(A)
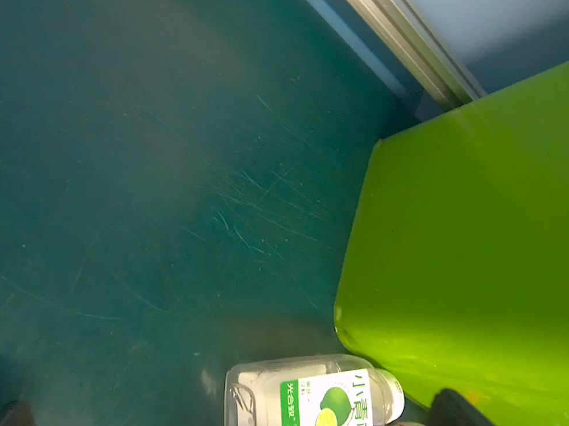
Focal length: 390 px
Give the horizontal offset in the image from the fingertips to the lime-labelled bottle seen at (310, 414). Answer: Right: 5.8 cm
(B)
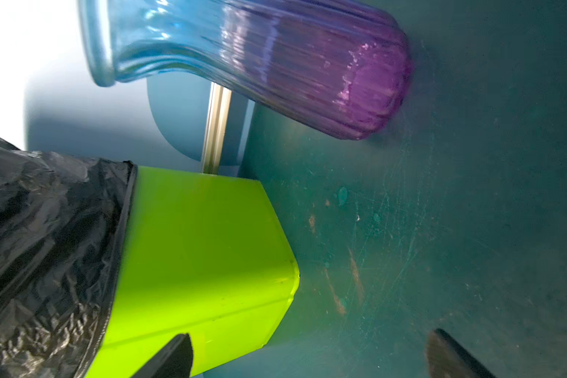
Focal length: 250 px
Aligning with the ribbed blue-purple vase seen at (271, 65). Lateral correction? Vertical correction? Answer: Left: 1.8 cm and up: 9.0 cm
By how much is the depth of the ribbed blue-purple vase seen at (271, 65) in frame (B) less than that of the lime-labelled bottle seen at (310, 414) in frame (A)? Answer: 9.5 cm
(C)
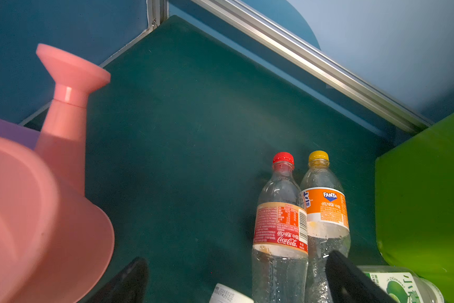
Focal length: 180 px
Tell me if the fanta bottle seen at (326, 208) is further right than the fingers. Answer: Yes
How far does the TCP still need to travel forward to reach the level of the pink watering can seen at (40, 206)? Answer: About 0.7 cm
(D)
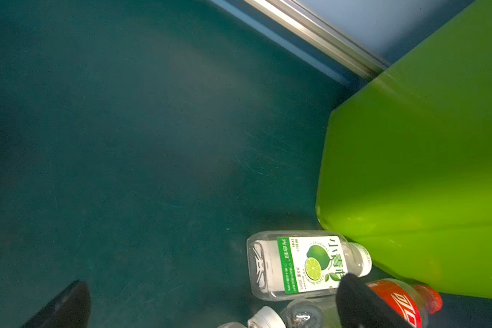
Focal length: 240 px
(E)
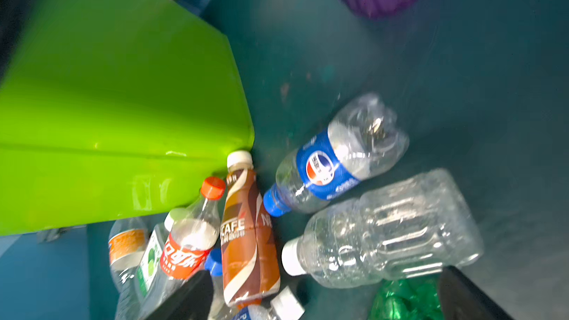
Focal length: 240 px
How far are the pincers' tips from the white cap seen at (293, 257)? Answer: About 13.2 cm
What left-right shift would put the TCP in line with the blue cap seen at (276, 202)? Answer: Left: 4.1 cm
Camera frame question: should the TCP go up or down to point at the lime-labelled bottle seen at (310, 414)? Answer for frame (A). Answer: Down
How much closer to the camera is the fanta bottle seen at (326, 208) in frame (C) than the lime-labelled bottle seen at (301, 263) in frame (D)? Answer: 4.3 cm
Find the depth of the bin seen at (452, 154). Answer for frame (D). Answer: About 21.6 cm
